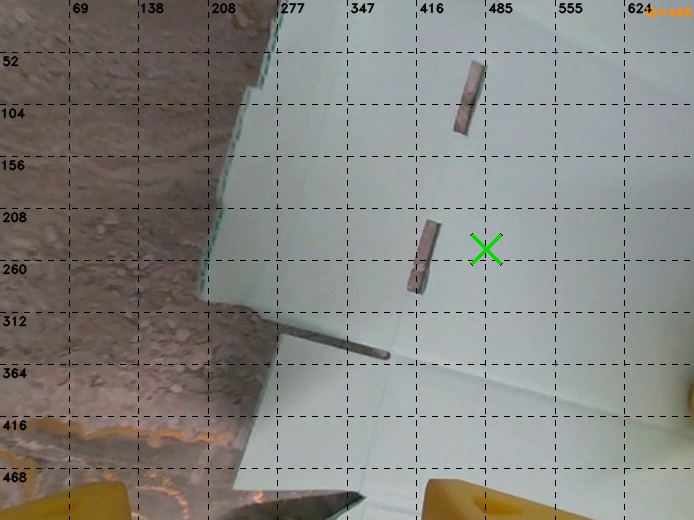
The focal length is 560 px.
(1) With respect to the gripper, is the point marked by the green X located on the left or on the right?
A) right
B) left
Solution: A) right
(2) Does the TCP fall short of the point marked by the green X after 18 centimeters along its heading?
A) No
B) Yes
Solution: A) No
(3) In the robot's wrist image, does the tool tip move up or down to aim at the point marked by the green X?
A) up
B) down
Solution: A) up
